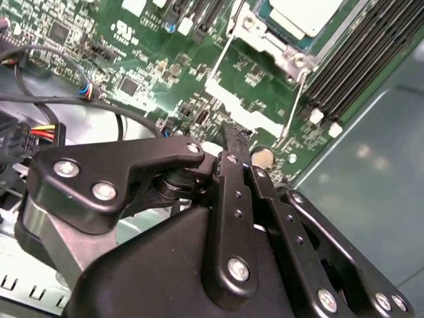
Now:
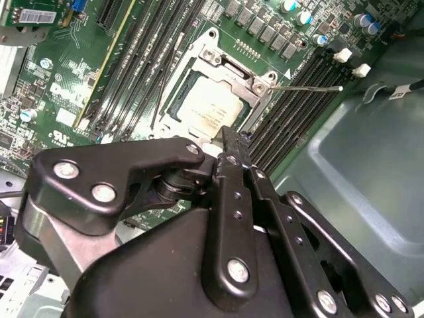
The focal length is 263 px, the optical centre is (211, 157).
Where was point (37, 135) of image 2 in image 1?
[97, 27]
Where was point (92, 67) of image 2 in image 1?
out of view
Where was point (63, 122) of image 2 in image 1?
[130, 10]
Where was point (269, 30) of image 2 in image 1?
out of view
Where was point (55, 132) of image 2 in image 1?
[119, 23]
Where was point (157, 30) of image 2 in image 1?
out of view
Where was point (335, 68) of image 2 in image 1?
out of view
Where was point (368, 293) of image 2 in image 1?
on the gripper
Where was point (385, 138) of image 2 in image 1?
out of view
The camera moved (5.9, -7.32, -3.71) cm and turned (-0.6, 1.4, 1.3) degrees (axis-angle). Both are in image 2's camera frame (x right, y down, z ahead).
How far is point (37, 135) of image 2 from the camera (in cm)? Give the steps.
Same point in image 1: (97, 27)
Lens distortion: small
Without the rotation = (97, 27) rotated by (0.6, -1.4, -1.3) degrees = (86, 25)
Parallax in y = 25 - 135 = -110 px
Pixels from centre = 25 - 157 = -132 px
Depth = (focal length × move down - pixels from centre × move ahead) / parallax = (263 × (-7.32) - (-132) × (-3.71)) / (-110) = (-1925.16 - 489.72) / (-110) = -2414.88 / (-110) = 22.0 cm
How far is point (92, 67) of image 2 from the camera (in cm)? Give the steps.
Same point in image 1: out of view, so can't triangulate
Depth by eye ≈ 19.5 cm
